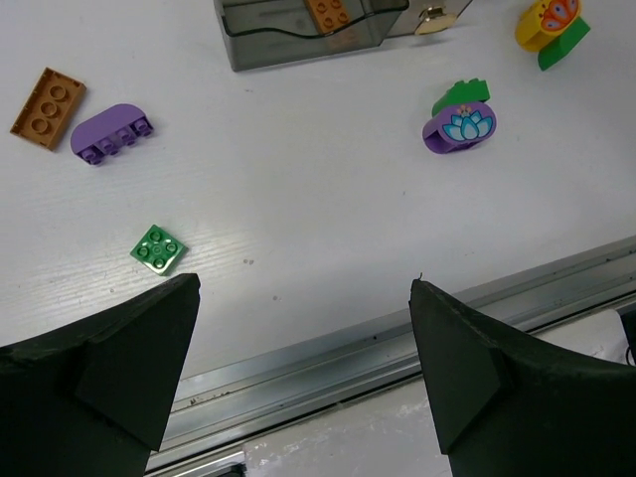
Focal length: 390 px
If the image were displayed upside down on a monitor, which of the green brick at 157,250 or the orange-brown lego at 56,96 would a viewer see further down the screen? the orange-brown lego
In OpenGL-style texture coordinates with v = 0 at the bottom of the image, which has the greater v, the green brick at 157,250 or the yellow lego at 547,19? the yellow lego
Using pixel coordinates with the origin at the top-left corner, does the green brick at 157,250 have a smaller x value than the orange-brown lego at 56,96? no
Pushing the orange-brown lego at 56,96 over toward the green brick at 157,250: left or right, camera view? right
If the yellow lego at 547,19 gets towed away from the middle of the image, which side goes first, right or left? right
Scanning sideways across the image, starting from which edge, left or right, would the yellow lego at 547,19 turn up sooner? right
